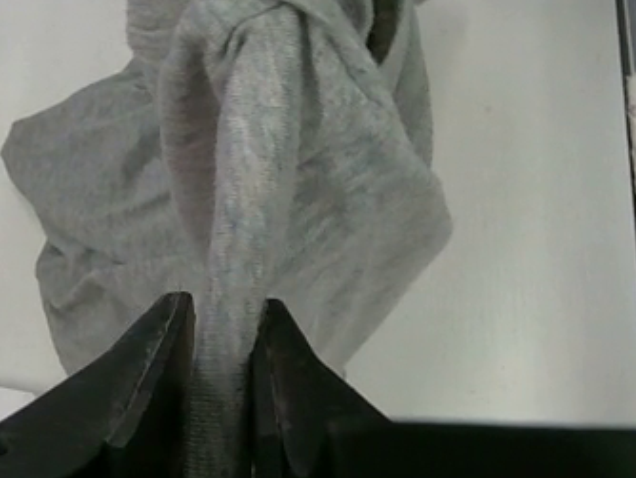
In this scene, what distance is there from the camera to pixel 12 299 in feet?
1.565

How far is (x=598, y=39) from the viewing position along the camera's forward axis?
545mm

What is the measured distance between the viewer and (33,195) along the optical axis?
47.0 cm

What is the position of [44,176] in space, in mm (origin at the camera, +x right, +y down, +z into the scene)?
(-178, -41, 470)

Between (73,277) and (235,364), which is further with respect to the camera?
(73,277)

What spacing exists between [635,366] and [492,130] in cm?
17.6

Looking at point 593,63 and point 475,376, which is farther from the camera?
point 593,63

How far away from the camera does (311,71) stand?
0.141 m

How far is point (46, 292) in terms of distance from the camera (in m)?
0.449

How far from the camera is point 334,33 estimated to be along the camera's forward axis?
0.141m

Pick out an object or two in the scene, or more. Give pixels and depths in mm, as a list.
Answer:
- t-shirt (278, 139): 127 mm

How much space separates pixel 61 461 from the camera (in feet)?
0.223

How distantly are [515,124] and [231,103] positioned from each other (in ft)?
1.401

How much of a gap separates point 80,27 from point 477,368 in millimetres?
369

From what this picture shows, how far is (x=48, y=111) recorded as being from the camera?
488 millimetres

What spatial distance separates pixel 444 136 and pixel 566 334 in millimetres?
152

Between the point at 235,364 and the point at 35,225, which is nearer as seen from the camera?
the point at 235,364

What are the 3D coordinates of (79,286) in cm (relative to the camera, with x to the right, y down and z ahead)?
(-14.4, 2.9, 43.9)
